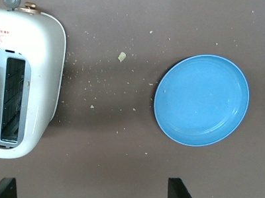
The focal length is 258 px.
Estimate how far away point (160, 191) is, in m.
0.604
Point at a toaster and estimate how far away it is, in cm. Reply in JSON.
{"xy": [38, 90], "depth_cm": 36.4}
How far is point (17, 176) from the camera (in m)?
0.581
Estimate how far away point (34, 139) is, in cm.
39.0
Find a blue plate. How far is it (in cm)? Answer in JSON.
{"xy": [201, 99], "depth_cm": 54.4}
